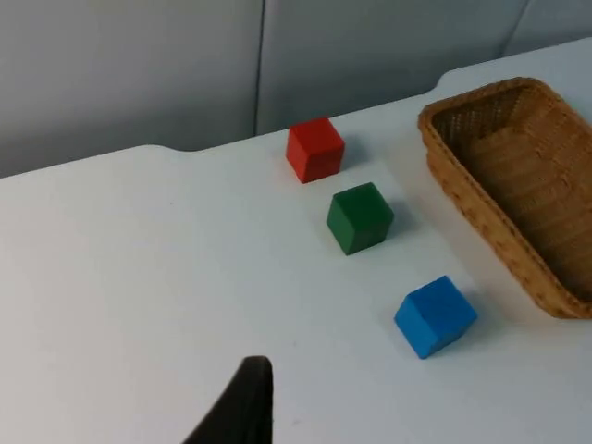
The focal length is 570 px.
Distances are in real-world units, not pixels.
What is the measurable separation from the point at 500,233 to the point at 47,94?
0.511 meters

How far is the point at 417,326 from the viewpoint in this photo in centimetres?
53.6

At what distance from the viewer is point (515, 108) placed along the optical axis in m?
0.728

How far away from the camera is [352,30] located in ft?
2.398

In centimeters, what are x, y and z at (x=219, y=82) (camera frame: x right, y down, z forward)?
(-9.9, -18.7, 71.0)

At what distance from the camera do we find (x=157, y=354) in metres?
0.530

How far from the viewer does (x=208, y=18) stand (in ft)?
2.078

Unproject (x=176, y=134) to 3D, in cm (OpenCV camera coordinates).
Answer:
(-16.2, -12.9, 75.0)

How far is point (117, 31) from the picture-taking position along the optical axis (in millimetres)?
604

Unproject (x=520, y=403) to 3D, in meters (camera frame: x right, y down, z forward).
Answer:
(0.208, 0.161, 0.538)

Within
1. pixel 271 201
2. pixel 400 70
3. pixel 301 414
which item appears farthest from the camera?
pixel 400 70

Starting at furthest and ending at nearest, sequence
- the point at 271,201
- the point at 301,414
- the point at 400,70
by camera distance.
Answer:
the point at 400,70 > the point at 271,201 > the point at 301,414

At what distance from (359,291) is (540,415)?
0.204m

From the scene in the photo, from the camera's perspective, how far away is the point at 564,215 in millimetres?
669

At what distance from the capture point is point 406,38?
0.781m

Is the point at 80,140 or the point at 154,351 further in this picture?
the point at 80,140

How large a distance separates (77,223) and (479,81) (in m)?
0.576

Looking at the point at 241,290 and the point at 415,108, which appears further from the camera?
the point at 415,108

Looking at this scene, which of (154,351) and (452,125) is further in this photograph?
(452,125)

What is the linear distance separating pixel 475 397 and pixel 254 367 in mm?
484

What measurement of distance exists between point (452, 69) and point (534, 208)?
0.879ft

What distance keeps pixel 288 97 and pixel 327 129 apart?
142 mm

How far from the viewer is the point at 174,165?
2.200 ft
